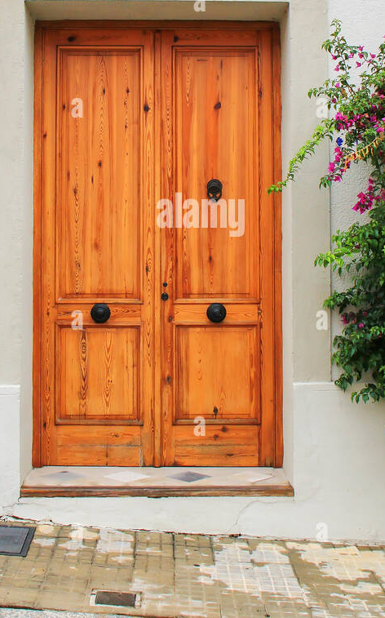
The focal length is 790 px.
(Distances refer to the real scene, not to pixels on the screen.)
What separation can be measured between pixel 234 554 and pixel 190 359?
3.82ft

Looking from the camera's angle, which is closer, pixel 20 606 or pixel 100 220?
pixel 20 606

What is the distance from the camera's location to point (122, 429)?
488cm

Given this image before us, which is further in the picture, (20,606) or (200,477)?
(200,477)

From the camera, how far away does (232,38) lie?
4.79m

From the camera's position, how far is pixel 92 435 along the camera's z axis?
4890 mm

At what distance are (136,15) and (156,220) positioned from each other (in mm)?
1248

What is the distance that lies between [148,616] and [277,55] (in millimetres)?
3230

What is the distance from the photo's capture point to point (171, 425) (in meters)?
4.88

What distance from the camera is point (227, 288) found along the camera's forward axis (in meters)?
4.85

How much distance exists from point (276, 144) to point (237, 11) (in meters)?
0.83

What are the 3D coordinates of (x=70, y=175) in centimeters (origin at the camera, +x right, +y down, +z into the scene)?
(-75, -82, 481)

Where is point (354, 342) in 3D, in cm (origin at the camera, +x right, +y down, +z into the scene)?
(88, 18, 430)

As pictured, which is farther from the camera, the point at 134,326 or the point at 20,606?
the point at 134,326

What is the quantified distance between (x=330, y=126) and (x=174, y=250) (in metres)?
1.25

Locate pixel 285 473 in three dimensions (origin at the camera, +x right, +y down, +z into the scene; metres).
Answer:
(0.56, 0.98, 4.79)

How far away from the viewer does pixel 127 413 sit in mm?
4886

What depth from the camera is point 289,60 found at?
4524 millimetres

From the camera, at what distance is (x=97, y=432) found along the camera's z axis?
4.88 m

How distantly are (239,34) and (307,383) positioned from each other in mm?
2164

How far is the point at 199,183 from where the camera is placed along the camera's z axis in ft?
15.8
